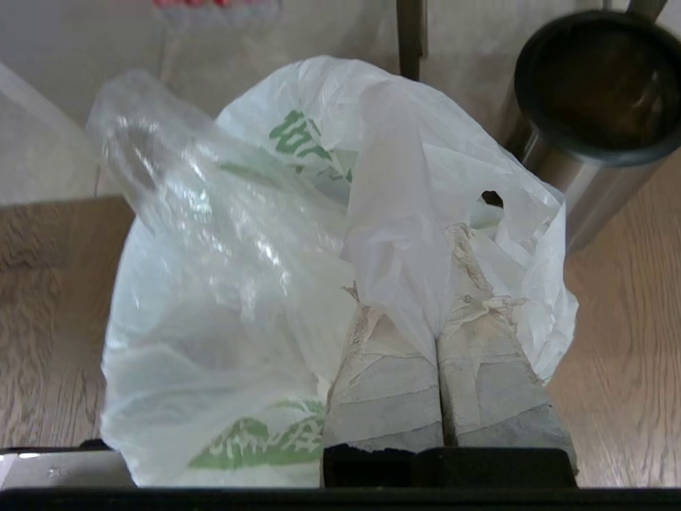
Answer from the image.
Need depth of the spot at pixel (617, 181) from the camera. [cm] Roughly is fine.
48 cm.
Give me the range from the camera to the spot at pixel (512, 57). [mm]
860 mm.
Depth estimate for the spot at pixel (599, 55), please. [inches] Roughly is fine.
20 in.
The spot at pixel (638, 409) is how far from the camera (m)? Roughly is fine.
0.64 m.
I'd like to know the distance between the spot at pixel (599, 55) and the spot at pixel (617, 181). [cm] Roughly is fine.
16 cm.
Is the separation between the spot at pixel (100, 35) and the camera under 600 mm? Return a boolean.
False
